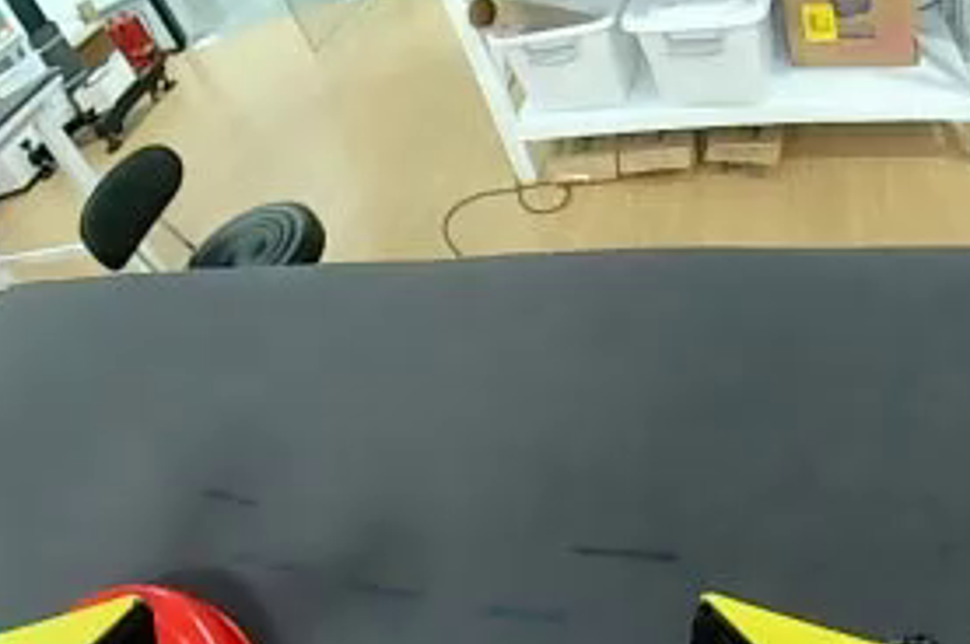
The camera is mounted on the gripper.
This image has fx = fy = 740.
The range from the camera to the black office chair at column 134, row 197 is 130 cm.
